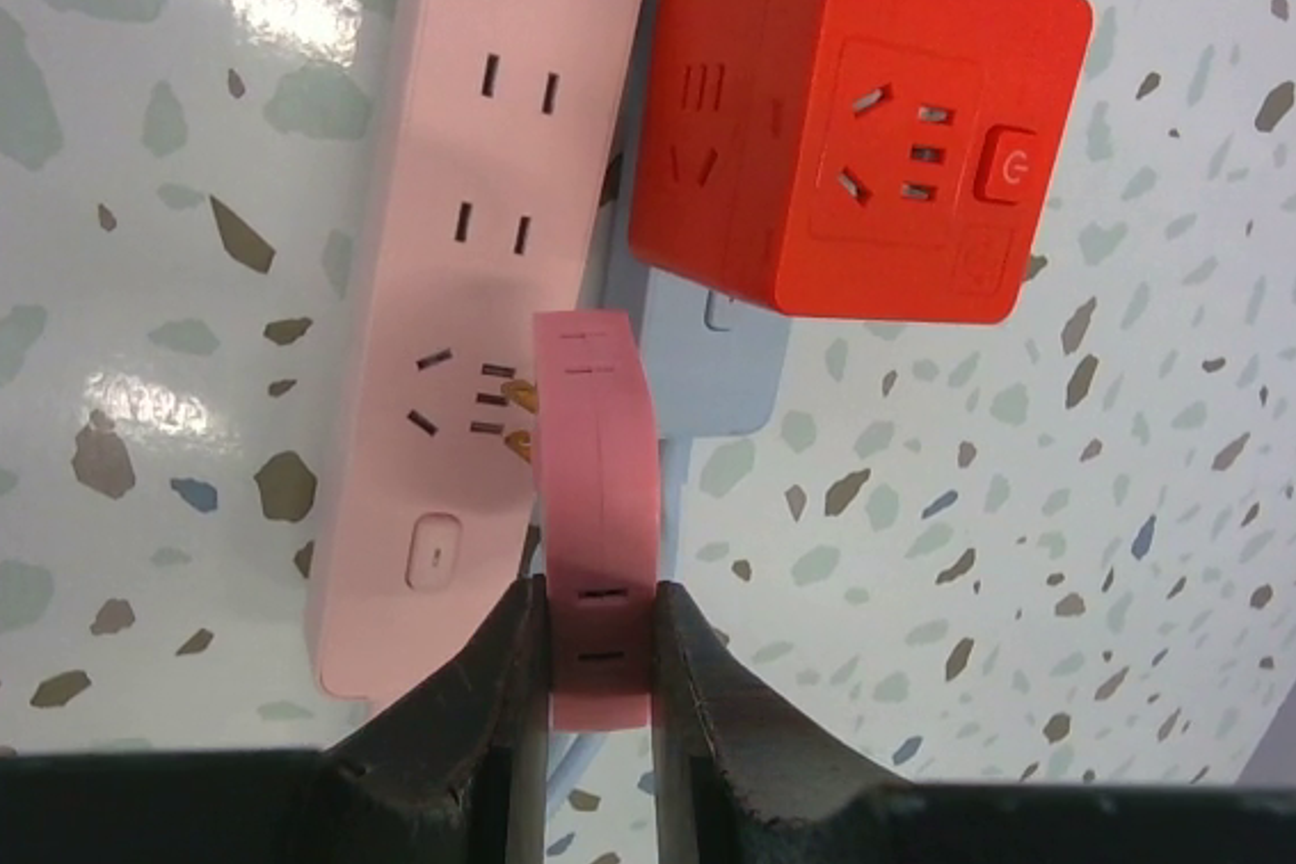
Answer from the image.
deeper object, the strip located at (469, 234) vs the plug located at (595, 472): strip
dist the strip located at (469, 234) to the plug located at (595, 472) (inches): 3
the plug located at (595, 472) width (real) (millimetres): 17
